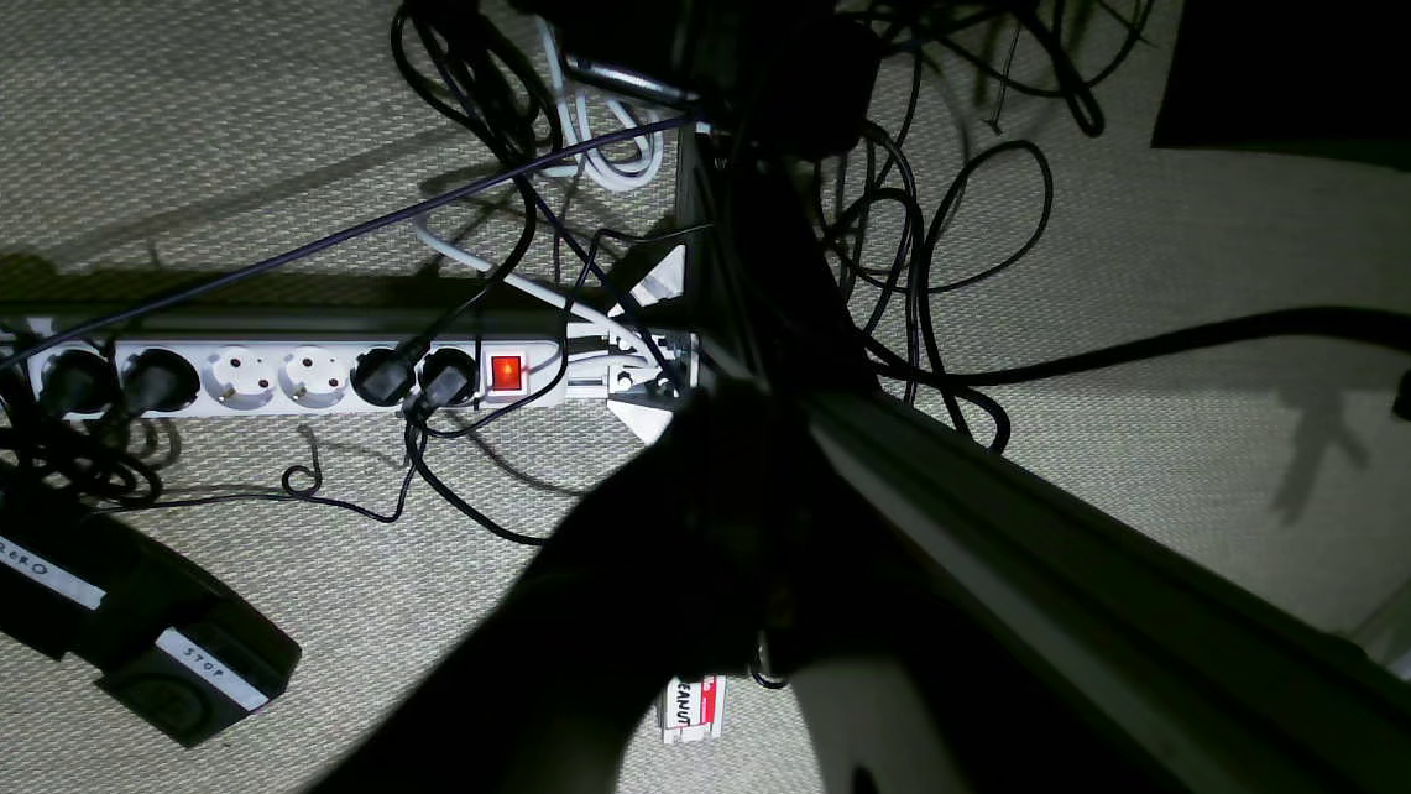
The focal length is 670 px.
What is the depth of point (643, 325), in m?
0.480
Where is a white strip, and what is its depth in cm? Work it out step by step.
Pixel: (183, 651)
Edge pixels: (161, 634), (261, 705)
Size in pixels = √((261 − 161)² + (705 − 634)²) = 123 px
Actual size ≈ 9.2 cm
Distance = focal length × actual size ÷ size in pixels = 670 × 9.2 ÷ 123 = 50.1 cm
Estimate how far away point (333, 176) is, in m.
0.468
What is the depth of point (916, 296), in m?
0.624
